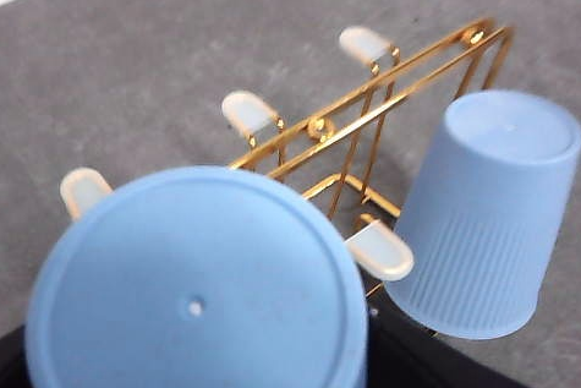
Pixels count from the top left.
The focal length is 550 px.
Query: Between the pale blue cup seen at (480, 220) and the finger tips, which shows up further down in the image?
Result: In the image, the finger tips appear further down.
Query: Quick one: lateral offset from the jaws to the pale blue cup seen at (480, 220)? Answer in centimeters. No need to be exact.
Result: Estimate: 12 centimeters to the right.
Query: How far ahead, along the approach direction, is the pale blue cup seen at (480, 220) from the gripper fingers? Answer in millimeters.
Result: 118 millimeters or so.
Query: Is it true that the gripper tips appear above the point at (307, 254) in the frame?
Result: No.
